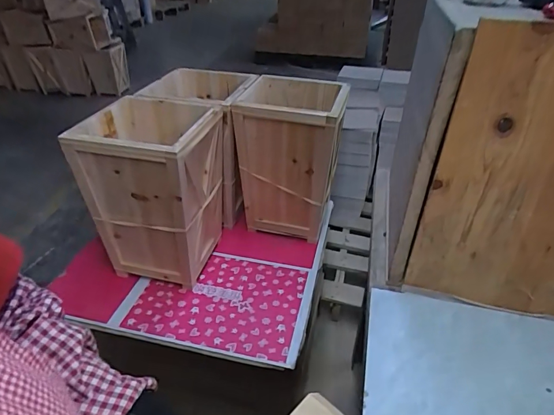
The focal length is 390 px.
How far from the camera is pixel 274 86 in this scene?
42.44 inches

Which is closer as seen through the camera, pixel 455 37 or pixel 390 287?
pixel 455 37

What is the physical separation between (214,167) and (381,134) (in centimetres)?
96.8

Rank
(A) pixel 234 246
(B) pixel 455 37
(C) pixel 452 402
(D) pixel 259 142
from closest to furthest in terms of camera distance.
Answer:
(B) pixel 455 37 < (C) pixel 452 402 < (D) pixel 259 142 < (A) pixel 234 246

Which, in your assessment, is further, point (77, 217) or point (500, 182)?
point (77, 217)

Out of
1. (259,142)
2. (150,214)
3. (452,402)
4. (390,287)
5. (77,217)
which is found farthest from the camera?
(77,217)

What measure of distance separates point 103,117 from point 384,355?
72.2cm

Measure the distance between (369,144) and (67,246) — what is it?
1.430m

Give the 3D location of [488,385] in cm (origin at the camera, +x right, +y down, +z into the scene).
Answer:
(24.3, 20.5, 45.3)

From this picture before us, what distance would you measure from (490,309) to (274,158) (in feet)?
1.868

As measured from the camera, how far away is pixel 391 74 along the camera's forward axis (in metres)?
1.804

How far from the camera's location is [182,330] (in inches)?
33.17

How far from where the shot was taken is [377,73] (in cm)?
181.8

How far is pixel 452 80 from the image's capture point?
42.1cm

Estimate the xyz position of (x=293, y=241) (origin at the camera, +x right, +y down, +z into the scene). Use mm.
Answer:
(46, 95, 1093)

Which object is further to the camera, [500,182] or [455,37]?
[500,182]

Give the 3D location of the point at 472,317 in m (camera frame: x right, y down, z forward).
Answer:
(0.263, 0.149, 0.529)

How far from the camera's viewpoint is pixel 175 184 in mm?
742

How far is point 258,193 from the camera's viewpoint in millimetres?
1047

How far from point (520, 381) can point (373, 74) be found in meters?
1.585

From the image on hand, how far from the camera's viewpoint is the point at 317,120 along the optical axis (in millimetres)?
858

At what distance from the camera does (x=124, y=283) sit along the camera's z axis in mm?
958

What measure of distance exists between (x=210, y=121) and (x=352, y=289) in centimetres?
79.5
